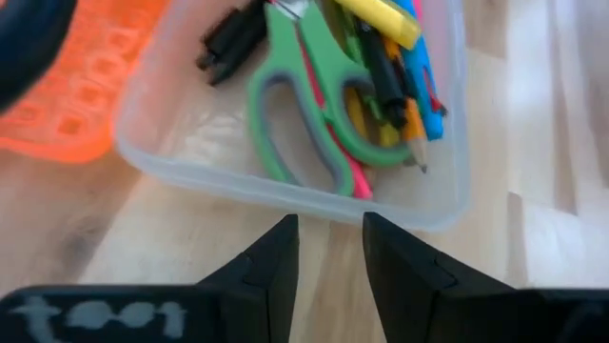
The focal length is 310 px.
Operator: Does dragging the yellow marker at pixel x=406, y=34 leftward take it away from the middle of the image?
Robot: no
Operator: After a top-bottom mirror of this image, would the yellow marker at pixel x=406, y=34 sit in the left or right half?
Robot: right
